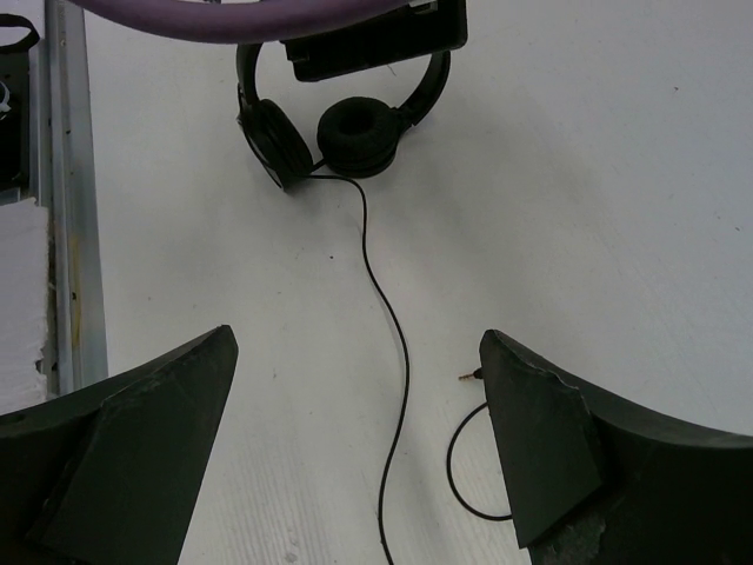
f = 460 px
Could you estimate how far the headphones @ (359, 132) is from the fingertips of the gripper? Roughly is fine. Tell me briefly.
Straight-line range from the fingertips to the headphones @ (359, 132): 11 in.
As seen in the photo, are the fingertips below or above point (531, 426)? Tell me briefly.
The fingertips appear above point (531, 426) in the photo.
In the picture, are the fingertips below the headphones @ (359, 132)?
Yes.
